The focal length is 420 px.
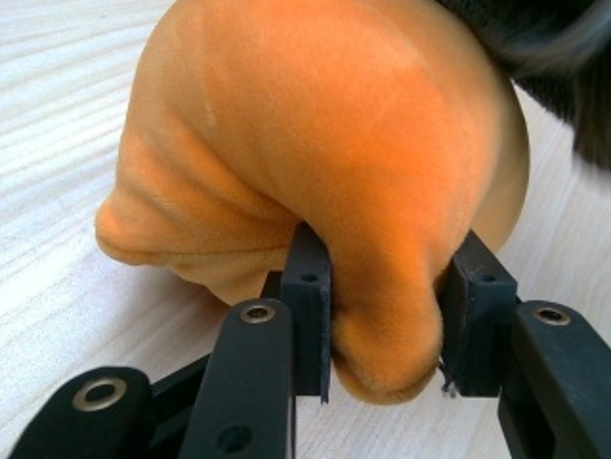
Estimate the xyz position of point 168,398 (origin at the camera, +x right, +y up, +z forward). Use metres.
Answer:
(-0.021, -0.026, 0.066)

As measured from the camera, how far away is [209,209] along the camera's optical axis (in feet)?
0.306

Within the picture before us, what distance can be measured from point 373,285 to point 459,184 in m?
0.025

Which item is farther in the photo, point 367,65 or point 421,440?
point 421,440

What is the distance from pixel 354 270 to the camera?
79mm

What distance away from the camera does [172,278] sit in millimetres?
162

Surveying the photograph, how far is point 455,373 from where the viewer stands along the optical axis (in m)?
0.079

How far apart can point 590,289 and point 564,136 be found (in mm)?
165

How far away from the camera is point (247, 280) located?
11.5 cm

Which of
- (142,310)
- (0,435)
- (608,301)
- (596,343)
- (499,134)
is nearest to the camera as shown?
(596,343)

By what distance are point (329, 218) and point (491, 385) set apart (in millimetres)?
45

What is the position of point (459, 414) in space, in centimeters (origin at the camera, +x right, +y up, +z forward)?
(6.3, -7.5, 16.4)

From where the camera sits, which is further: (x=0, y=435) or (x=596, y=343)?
(x=0, y=435)

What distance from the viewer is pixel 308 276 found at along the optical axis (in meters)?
0.078

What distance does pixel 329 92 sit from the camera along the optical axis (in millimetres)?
71

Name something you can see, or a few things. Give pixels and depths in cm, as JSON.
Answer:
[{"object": "orange plush", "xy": [321, 144], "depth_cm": 7.3}]

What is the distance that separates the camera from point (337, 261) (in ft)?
0.266

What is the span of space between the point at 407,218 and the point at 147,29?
0.231 metres
